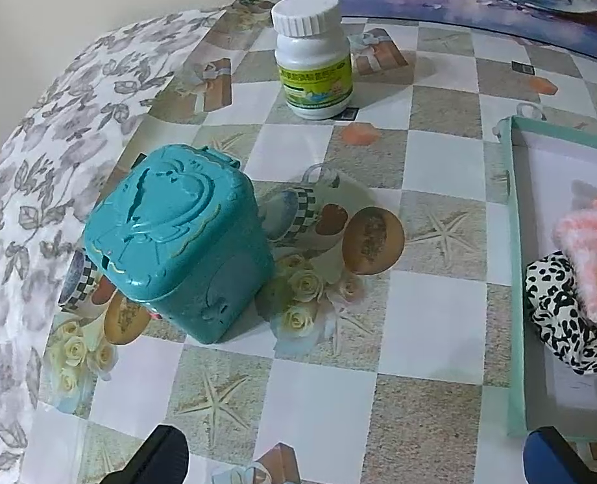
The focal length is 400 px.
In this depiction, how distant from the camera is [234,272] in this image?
0.206m

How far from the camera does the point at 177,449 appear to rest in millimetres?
94

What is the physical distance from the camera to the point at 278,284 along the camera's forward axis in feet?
0.822

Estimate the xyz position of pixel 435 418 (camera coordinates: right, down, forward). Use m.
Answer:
(0.073, 0.093, 0.188)

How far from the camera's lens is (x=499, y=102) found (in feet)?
1.026

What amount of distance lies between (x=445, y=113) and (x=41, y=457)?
41.7 cm

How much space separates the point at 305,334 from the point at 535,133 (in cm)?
23.1

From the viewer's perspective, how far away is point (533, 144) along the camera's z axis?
27.2 cm

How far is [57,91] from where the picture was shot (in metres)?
0.501

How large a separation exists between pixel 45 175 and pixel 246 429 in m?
0.361

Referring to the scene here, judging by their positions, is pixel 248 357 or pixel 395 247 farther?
pixel 395 247

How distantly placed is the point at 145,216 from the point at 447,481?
0.665 feet

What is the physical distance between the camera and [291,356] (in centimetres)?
22.3

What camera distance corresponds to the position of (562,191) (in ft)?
0.815

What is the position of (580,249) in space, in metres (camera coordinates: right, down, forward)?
(0.154, -0.002, 0.180)

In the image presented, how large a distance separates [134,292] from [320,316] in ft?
0.367

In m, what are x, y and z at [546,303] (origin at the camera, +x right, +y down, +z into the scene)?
(0.123, 0.027, 0.170)

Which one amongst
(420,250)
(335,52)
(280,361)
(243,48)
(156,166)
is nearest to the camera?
(156,166)

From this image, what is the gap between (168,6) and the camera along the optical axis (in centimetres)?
54.8

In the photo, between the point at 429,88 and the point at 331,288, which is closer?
the point at 331,288

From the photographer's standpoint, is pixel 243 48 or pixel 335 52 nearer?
pixel 335 52

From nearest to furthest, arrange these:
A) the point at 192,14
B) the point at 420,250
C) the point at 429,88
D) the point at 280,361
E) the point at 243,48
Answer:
the point at 280,361 < the point at 420,250 < the point at 429,88 < the point at 243,48 < the point at 192,14

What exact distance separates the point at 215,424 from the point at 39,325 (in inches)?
7.17
